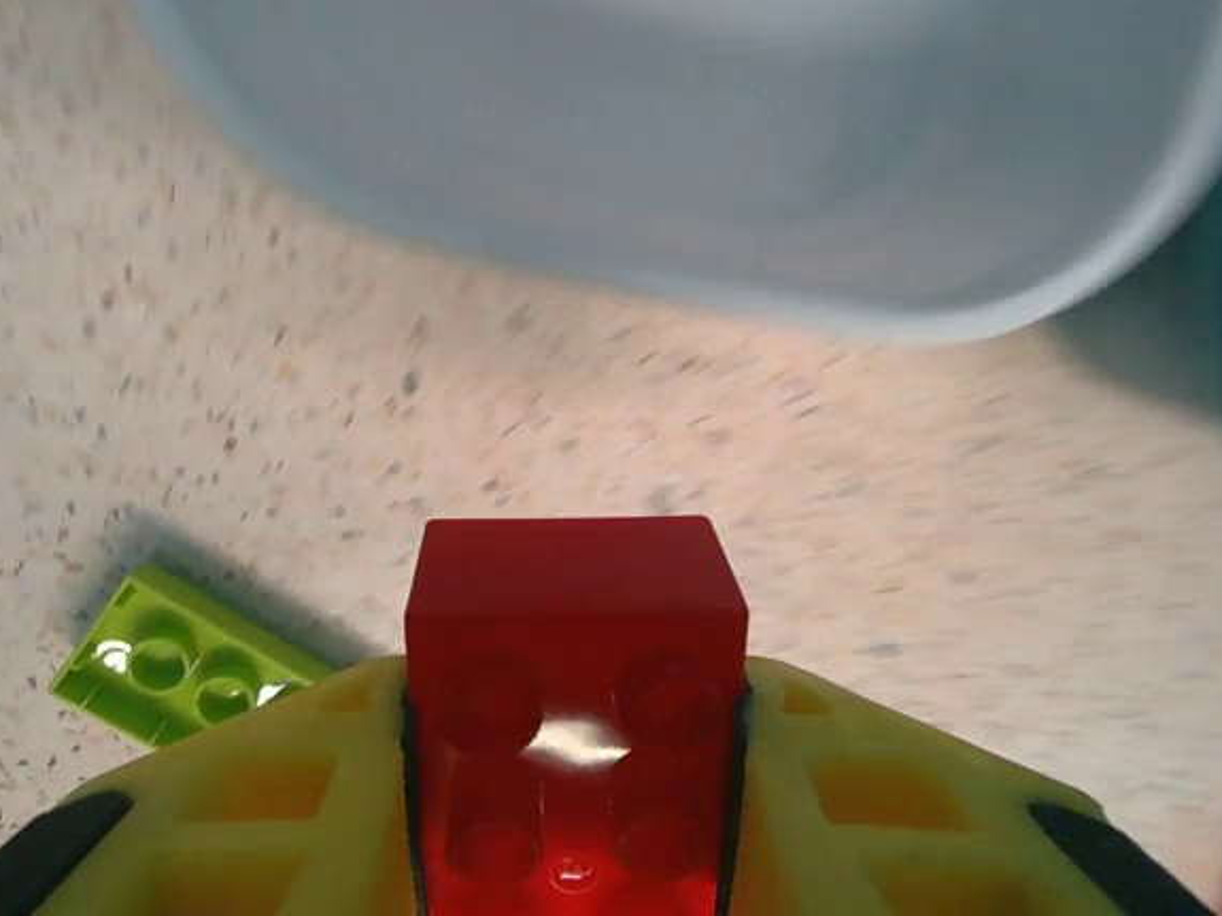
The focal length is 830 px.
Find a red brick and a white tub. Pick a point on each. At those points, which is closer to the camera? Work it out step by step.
Red brick: pixel (574, 640), depth ≈ 7.5 cm
White tub: pixel (734, 109), depth ≈ 17.6 cm
Depths: 7.5 < 17.6
Closer: red brick
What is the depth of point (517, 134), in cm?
17.3
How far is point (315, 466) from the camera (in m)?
0.182
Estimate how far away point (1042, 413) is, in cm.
20.1
